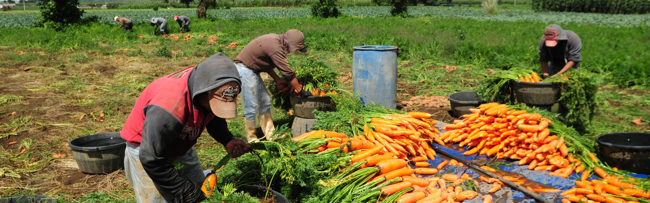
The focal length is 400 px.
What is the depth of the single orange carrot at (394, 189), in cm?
370.5
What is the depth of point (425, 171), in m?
4.49
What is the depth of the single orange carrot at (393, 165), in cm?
400.4
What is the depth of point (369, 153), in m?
4.09
